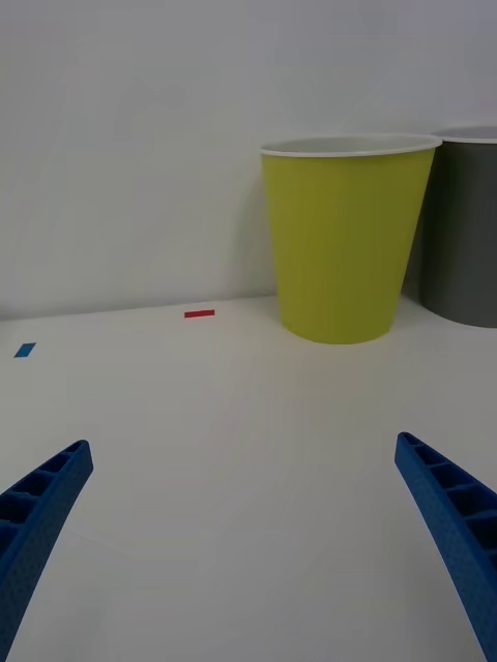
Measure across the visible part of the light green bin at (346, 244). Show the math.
Physical size ≈ 28.3 cm
Edge pixels: (350, 135), (361, 342)
Size in pixels = sqrt((361 - 350)^2 + (342 - 135)^2) = 207 px
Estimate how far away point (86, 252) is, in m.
0.608
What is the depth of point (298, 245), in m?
0.471
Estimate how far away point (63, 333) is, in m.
0.602
